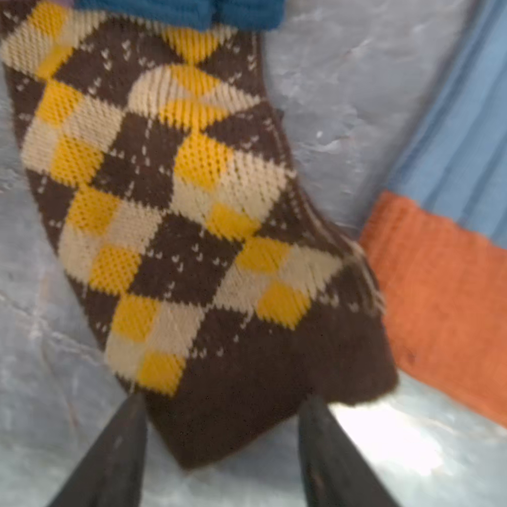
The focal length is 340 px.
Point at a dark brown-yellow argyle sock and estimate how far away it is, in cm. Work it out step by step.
Location: (227, 292)
Opposite edges: (94, 11), (286, 418)
Size in pixels = √((286 − 94)² + (418 − 11)²) = 450 px
True size ≈ 11.7 cm
Depth = focal length × true size ÷ size in pixels = 340 × 11.7 ÷ 450 = 8.8 cm
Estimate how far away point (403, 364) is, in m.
0.095
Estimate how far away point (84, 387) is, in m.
0.109
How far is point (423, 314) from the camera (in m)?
0.095
